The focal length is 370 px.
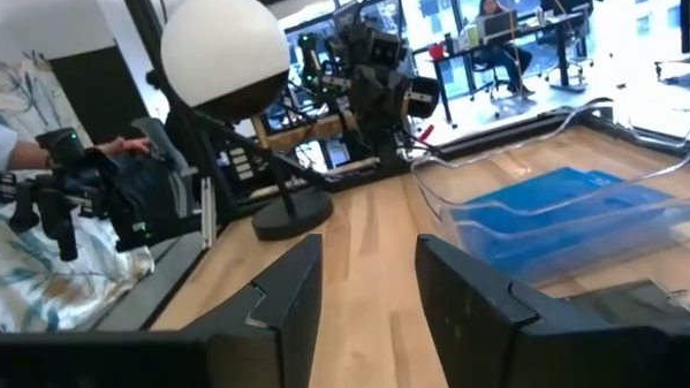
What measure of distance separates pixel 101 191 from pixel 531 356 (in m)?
0.89

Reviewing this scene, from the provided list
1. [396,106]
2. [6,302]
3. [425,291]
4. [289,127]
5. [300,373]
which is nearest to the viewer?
[300,373]

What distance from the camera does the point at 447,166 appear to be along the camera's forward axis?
2.354ft

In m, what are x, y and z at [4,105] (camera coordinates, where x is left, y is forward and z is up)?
(2.301, 2.479, 0.598)

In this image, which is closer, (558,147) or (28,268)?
(558,147)

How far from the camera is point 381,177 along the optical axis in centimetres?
75.3

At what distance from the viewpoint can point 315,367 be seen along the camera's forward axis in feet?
1.11

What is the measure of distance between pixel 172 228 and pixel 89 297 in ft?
8.44

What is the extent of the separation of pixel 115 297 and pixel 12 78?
5.676 feet

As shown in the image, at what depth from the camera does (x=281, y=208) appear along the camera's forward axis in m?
0.70

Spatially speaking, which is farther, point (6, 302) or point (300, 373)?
point (6, 302)

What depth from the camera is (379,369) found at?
1.029 feet

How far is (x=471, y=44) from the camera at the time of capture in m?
4.00

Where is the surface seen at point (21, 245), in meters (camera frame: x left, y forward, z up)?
(2.184, 2.481, -0.350)

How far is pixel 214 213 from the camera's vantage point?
0.75 metres

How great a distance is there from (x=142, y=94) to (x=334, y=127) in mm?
2103

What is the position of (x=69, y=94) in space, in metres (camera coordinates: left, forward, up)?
(2.153, 2.878, 0.775)

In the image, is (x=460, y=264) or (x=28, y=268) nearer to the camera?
(x=460, y=264)

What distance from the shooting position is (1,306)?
7.572 ft

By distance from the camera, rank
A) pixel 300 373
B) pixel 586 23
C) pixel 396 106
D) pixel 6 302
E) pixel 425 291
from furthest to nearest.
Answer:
pixel 586 23 > pixel 6 302 > pixel 396 106 > pixel 425 291 > pixel 300 373

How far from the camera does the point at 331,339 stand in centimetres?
36.7

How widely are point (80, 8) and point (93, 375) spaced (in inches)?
144.34

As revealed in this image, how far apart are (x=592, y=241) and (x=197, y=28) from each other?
0.59m
